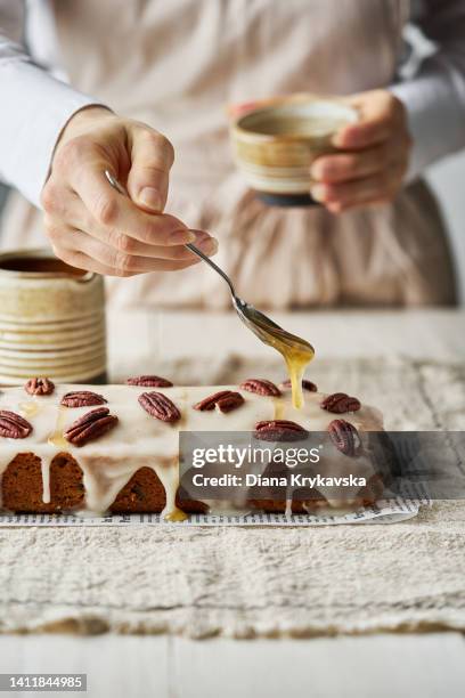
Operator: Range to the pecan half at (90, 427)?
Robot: 0.889 m
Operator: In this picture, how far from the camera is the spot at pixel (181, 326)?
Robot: 1.220 m
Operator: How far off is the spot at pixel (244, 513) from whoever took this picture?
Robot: 0.898 m
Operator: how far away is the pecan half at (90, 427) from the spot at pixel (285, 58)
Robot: 0.411 m
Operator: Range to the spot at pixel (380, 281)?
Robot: 1.248 m
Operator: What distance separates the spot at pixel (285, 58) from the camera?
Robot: 1.191 m
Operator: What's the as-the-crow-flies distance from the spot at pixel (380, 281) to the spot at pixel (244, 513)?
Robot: 0.393 m
